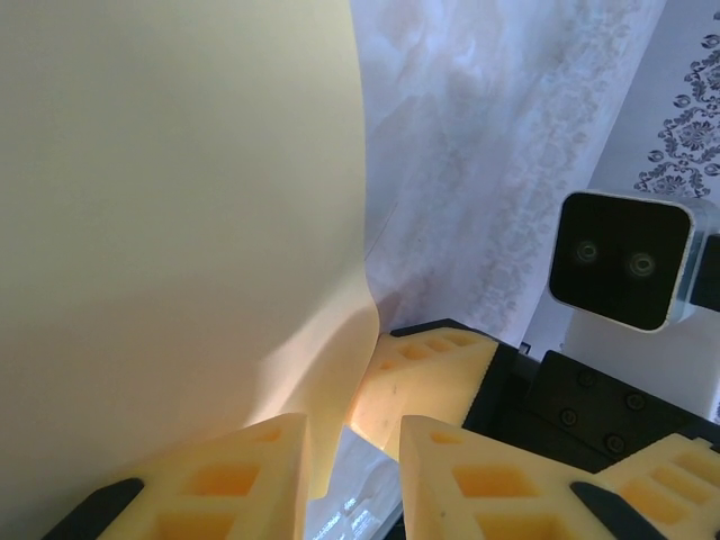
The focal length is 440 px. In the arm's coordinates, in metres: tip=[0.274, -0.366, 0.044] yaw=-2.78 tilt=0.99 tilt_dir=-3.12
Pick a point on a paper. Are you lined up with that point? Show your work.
Paper: pixel (183, 137)
Going straight down, the gripper lands at: (274, 380)
Error right in the image ≈ -0.005 m
Error up in the image ≈ 0.061 m
Image right, in the arm's axes = (cos(yaw), sin(yaw)) = (cos(-2.78), sin(-2.78)) = (-0.935, -0.354)
Image up, in the arm's axes = (-sin(yaw), cos(yaw)) = (0.354, -0.935)
Move = error right · image right + error up · image up = -0.005 · (-0.935, -0.354) + 0.061 · (0.354, -0.935) = (0.026, -0.055) m
New position = tip + move = (0.274, -0.366) + (0.026, -0.055) = (0.300, -0.421) m
Distance to move = √(0.026² + (-0.055)²) = 0.061 m
Lined up (within 0.02 m)? 0.061 ≥ 0.02, so no
